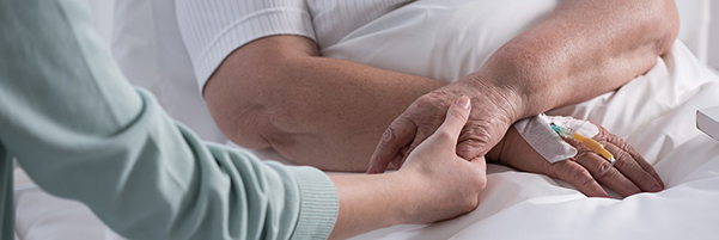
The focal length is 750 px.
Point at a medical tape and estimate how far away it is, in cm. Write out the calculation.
Location: (550, 137)
Edges: (519, 134), (598, 133)
Span in pixels = √((598 − 519)² + (134 − 133)²) = 79 px
Actual span ≈ 8.0 cm
Depth = focal length × actual span ÷ span in pixels = 750 × 8.0 ÷ 79 = 75.9 cm
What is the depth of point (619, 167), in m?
0.737
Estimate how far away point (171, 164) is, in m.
0.487
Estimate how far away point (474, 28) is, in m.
0.839
